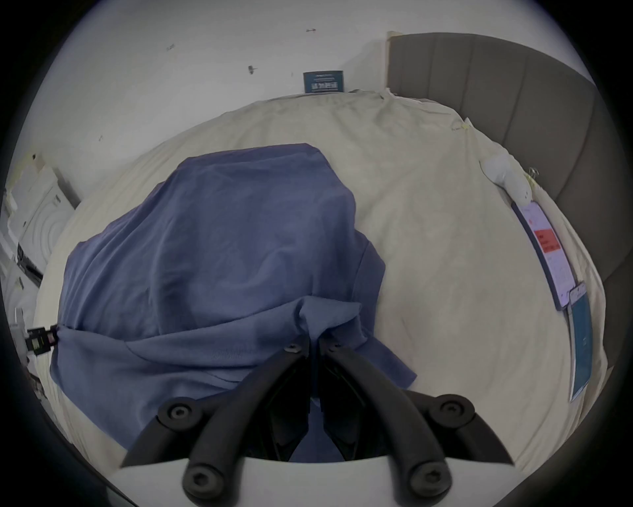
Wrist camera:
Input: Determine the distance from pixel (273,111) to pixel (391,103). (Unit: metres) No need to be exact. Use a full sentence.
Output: Pixel (273,111) and pixel (391,103) sit about 0.33 m from each other.
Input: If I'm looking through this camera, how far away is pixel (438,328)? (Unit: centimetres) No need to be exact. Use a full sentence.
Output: Pixel (438,328) lies at roughly 10 cm from the camera.
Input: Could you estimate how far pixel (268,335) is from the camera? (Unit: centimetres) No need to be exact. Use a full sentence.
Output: Looking through the camera, pixel (268,335) is about 11 cm away.
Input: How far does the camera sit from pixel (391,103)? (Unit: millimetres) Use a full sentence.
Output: The estimated depth of pixel (391,103) from the camera is 373 mm.
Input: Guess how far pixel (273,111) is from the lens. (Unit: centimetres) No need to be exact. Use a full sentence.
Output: Pixel (273,111) sits 43 cm from the camera.
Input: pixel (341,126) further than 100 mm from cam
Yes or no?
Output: Yes.
